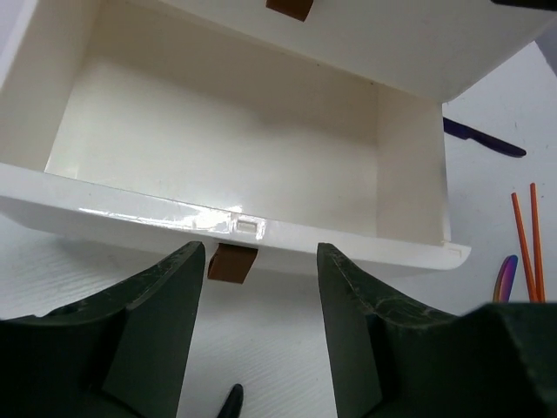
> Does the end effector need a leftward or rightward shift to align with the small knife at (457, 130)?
To bring the tool in line with the small knife at (457, 130), nudge it right.
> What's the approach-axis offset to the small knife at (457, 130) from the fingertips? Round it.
Counting only the direction the gripper points, the small knife at (457, 130) is ahead of the jaw tips by 11 in.
